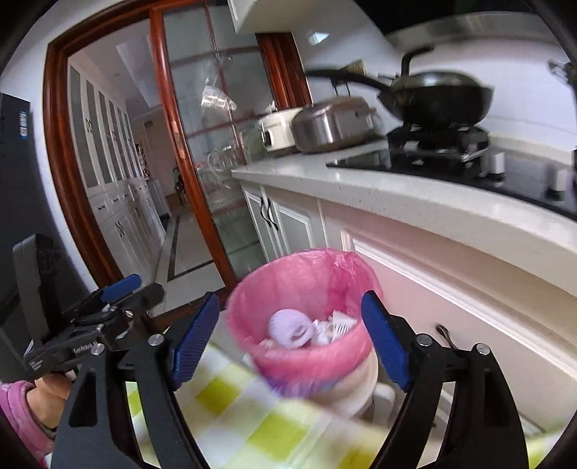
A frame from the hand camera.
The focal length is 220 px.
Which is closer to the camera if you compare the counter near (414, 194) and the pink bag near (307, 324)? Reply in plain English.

The nearer to the camera, of the counter near (414, 194) and the pink bag near (307, 324), is the counter.

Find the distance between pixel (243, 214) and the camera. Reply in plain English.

From the lens, pixel (243, 214) is about 54.5 inches away.

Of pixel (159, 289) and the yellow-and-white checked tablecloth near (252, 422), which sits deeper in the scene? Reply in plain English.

From the camera's viewpoint, the farther of pixel (159, 289) and the yellow-and-white checked tablecloth near (252, 422) is the yellow-and-white checked tablecloth near (252, 422).

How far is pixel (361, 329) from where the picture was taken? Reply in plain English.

The camera sees pixel (361, 329) at a depth of 9.5 inches.

